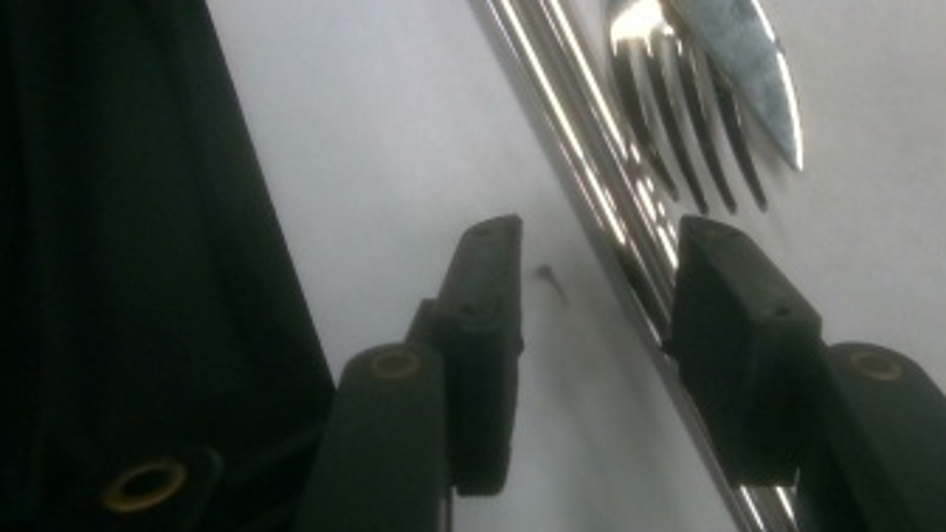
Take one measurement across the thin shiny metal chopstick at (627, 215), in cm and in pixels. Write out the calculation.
Physical size ≈ 1.3 cm
Edge pixels: (603, 227), (661, 199)
Size in the image = √((661 − 603)² + (227 − 199)²) = 64 px
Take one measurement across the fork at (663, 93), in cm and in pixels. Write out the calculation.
Physical size ≈ 2.1 cm
Edge pixels: (622, 114), (713, 69)
Size in the image = √((713 − 622)² + (114 − 69)²) = 102 px
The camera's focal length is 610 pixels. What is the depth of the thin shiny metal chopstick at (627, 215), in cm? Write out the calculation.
Distance from the camera = focal length × physical size ÷ size in the image = 610 × 1.3 ÷ 64 = 12.4 cm
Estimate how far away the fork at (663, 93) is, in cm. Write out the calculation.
Distance from the camera = focal length × physical size ÷ size in the image = 610 × 2.1 ÷ 102 = 12.6 cm
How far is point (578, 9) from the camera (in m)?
0.127
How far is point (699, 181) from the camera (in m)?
0.125
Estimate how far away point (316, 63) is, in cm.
12.3
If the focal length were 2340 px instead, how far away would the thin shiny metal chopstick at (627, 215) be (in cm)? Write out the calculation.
Distance from the camera = focal length × physical size ÷ size in the image = 2340 × 1.3 ÷ 64 = 47.5 cm
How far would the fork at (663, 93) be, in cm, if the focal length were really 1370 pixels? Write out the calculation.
Distance from the camera = focal length × physical size ÷ size in the image = 1370 × 2.1 ÷ 102 = 28.2 cm
